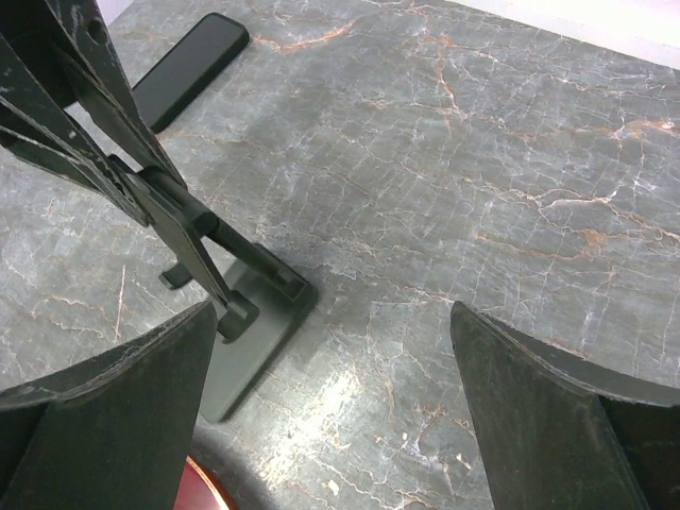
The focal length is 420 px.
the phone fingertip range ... 406 mm
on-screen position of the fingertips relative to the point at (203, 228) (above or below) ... Below
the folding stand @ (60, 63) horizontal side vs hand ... Left
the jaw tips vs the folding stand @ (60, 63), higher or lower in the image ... Lower
